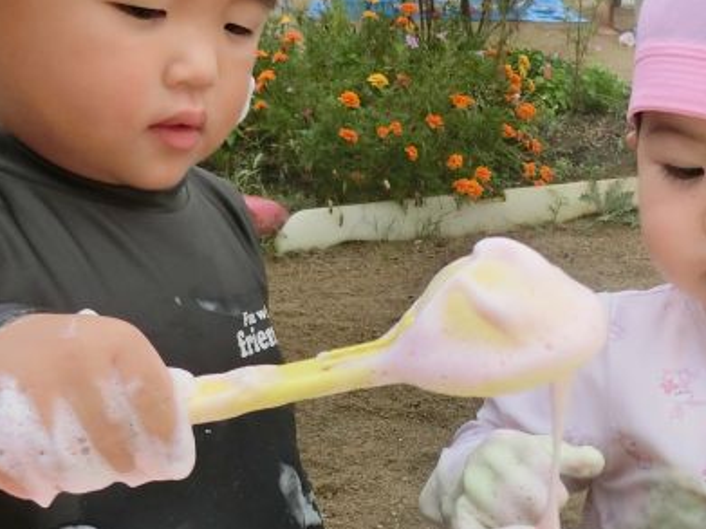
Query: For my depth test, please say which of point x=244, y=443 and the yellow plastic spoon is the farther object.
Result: Probably point x=244, y=443.
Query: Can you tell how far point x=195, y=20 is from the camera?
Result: It's about 39.6 in away.
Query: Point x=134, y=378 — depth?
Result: Approximately 32.0 in.
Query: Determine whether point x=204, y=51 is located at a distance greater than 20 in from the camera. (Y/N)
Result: Y
